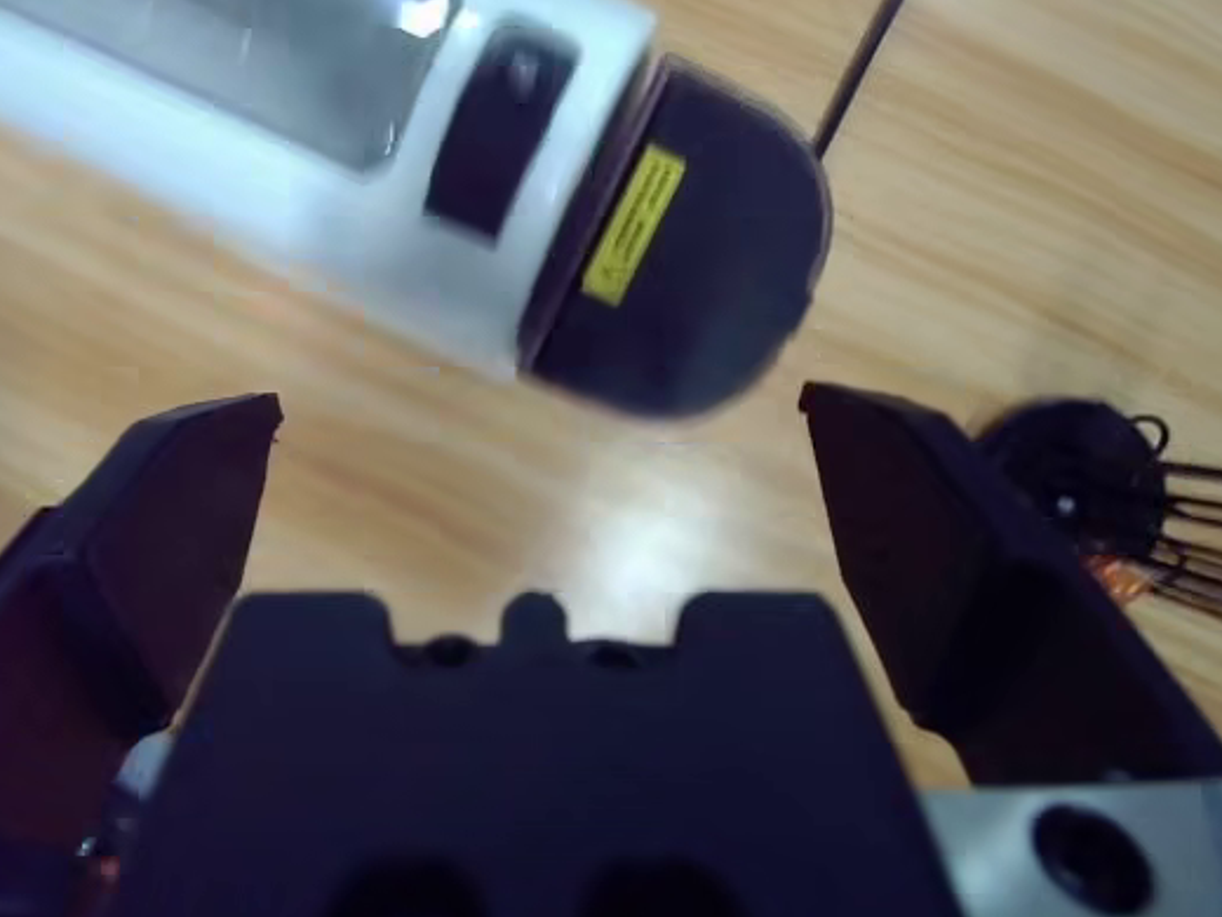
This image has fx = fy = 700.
if the fingers only open to 8 mm, is the small black control at [522, 74] narrow enough for them?
Nope
In camera terms, the target is the small black control at [522, 74]: what left/right, up/down and forward/back move should the yellow label at [659, 175] make to get there? Measure in millimetres. Positive means right and down and forward.
[-40, -3, -52]
